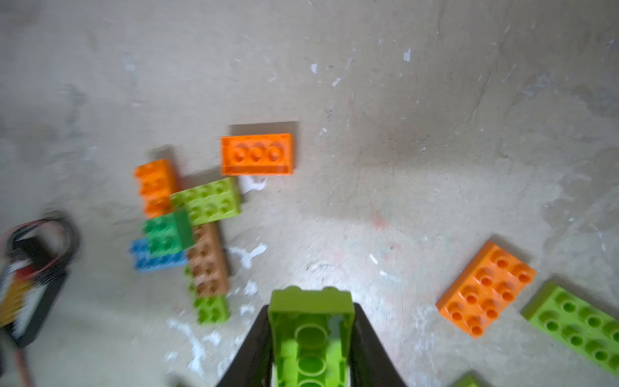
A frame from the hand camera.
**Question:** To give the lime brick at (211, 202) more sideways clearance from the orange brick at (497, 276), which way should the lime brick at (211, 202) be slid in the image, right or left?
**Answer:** left

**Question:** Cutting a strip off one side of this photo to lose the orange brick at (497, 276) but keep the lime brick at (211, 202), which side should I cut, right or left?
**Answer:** right

